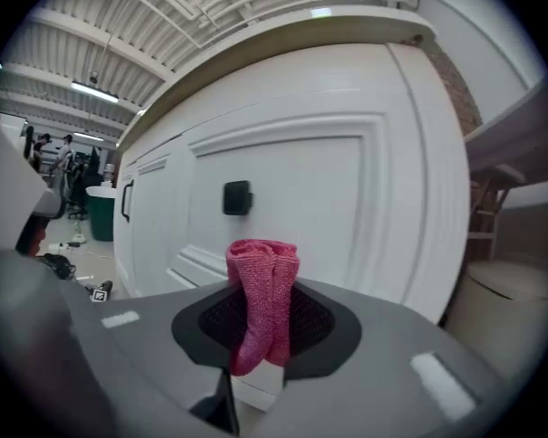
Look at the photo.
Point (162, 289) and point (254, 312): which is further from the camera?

point (162, 289)

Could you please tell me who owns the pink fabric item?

I can't tell from the photo who owns it.

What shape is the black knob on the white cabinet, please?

Roughly square, with rounded corners

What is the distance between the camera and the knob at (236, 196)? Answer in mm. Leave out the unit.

120

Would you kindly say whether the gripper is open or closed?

The gripper appears to be closed on the pink fabric item.

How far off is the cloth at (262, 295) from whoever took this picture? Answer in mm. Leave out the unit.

83

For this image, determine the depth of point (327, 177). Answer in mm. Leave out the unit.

105

